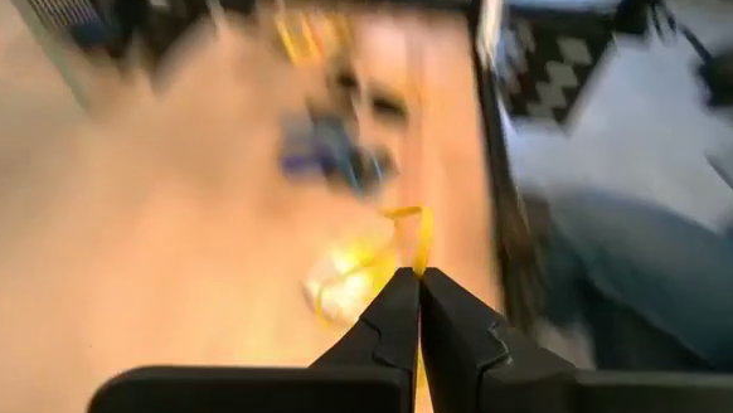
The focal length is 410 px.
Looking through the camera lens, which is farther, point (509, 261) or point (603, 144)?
point (603, 144)

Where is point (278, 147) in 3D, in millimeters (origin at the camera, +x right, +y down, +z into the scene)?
(-96, -64, 454)

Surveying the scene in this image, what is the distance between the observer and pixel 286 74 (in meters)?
0.537

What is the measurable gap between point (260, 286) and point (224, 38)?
1.295 feet

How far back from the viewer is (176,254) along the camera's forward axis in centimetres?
36.4

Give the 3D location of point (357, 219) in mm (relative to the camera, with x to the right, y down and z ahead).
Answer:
(-9, 13, 401)

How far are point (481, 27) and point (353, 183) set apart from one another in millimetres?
336

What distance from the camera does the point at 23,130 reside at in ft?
1.457

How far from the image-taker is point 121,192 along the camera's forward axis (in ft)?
1.322

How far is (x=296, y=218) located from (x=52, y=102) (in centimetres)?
33.0

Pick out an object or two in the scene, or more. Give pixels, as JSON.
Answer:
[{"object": "thin yellow rubber band", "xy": [409, 231]}]

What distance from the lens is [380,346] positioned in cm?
6.4

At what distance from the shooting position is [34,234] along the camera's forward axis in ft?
1.204

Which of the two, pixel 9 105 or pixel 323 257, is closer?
pixel 323 257

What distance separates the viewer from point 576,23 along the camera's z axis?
0.633 meters

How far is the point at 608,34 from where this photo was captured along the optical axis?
63.5 centimetres

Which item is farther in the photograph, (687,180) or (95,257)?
(687,180)

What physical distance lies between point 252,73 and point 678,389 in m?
0.562
